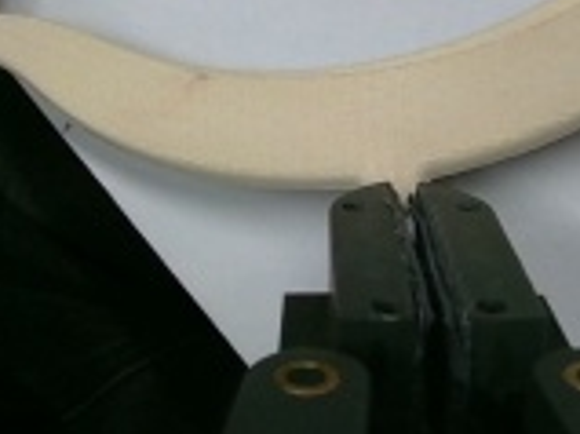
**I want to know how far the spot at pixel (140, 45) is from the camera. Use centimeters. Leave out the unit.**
14.3

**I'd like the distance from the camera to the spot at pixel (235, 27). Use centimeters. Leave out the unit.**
13.9

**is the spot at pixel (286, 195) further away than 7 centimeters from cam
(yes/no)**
yes

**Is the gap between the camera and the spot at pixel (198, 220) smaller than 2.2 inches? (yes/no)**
no

